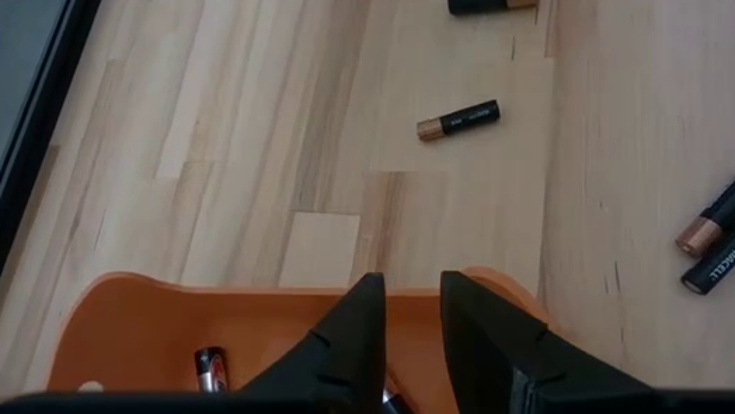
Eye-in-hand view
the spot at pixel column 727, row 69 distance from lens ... 20.3 cm
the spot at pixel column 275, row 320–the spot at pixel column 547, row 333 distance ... 18.9 cm
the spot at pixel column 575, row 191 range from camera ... 21.0 cm
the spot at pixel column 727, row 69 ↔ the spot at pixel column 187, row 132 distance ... 30.9 cm
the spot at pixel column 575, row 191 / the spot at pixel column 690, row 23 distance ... 9.7 cm
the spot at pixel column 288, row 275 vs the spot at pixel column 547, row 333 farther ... The spot at pixel column 288, row 275
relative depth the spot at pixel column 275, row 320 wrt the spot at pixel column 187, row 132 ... -7.8 cm
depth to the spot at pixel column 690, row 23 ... 21.4 cm
